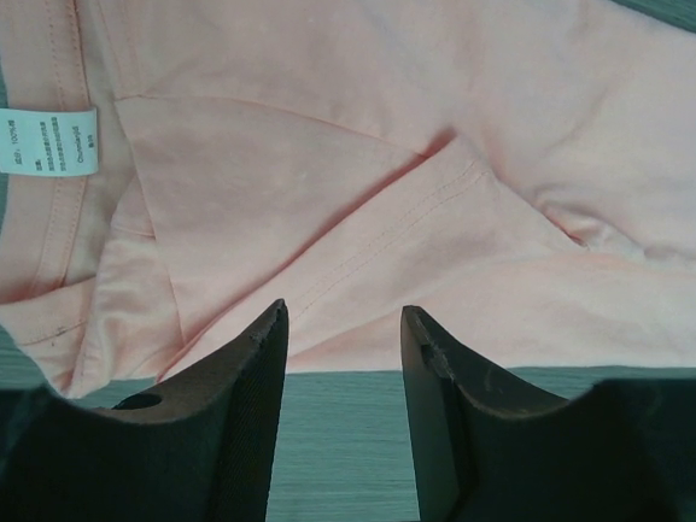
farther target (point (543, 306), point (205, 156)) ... point (543, 306)
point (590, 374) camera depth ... 32.4 cm
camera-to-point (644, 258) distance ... 29.1 cm
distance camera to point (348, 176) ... 22.4 cm
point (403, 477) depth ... 32.1 cm
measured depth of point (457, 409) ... 7.2 cm
